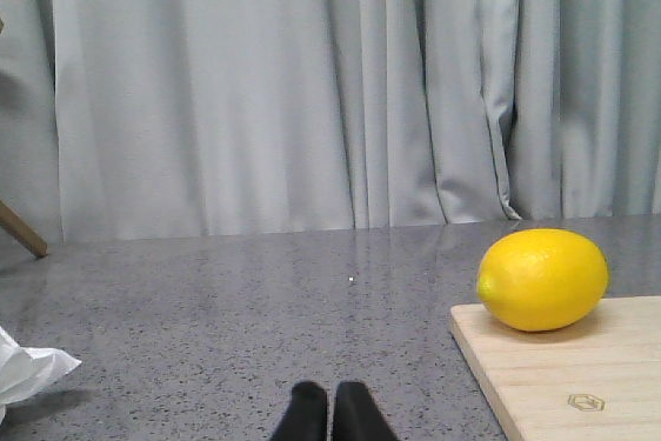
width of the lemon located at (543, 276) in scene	8 cm.
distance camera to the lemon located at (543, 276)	34 cm.
